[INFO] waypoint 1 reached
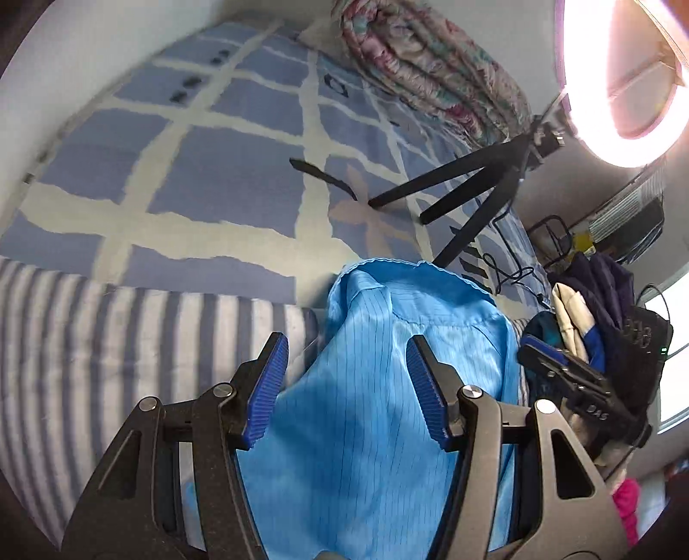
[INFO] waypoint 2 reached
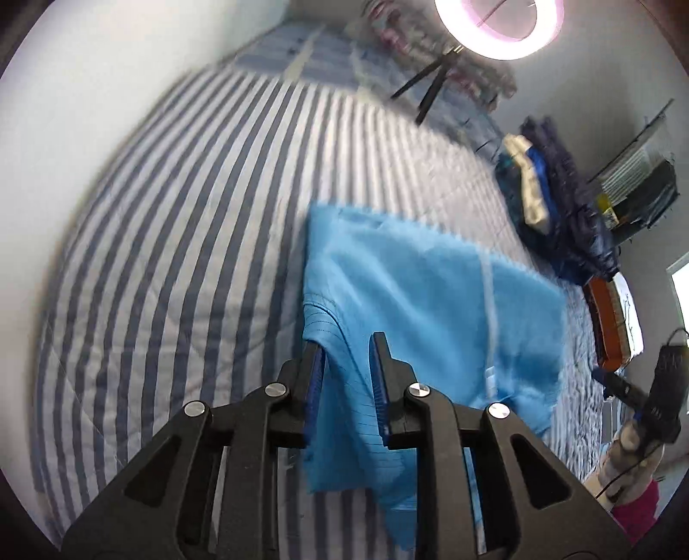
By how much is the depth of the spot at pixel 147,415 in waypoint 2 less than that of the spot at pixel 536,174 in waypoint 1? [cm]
126.1 cm
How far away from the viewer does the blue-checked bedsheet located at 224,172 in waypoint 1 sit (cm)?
20.1 cm
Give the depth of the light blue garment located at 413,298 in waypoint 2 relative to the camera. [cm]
21.9 cm
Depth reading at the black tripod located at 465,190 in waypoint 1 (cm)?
25.6 cm
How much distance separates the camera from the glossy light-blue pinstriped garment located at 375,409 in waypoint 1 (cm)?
13.6 cm
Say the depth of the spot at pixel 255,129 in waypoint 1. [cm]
24.9 cm
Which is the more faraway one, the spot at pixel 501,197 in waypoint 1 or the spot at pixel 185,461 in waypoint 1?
The spot at pixel 501,197 in waypoint 1
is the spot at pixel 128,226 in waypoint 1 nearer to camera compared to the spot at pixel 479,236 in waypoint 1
Yes
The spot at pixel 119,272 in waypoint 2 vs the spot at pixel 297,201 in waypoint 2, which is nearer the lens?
The spot at pixel 119,272 in waypoint 2
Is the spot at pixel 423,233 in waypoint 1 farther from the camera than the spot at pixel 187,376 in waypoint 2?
Yes
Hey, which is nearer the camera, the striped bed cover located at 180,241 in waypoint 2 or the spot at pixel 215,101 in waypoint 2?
The striped bed cover located at 180,241 in waypoint 2
